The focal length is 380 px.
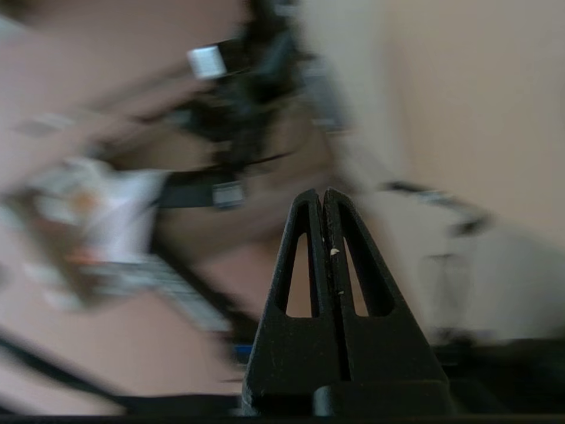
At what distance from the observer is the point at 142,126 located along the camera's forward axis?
1398 millimetres

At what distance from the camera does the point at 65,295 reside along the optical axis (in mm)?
1463

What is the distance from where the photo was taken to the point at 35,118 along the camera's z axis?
131.5cm

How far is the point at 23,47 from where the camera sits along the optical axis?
126.0 cm

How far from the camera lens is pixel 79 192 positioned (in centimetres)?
139.7

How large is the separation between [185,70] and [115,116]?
302 millimetres

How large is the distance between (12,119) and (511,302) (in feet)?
5.073

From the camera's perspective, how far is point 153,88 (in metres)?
1.381

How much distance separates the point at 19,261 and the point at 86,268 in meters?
0.230

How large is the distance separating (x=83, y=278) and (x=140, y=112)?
26.27 inches

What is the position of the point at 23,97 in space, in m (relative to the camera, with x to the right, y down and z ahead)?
(-0.875, -0.388, 1.293)

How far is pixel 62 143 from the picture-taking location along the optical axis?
1352 mm

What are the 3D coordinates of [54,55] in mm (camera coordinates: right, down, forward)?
(-766, -527, 1283)

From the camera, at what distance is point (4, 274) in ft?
4.600

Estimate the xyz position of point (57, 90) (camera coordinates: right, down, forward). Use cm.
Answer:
(-77.2, -41.5, 131.1)

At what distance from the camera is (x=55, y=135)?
1340 mm

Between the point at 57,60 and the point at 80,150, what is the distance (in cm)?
30.4
